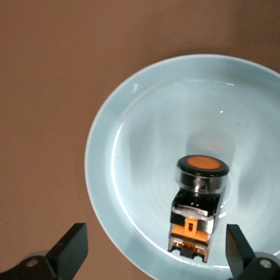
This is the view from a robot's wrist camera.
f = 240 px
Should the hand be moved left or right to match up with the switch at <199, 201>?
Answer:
right
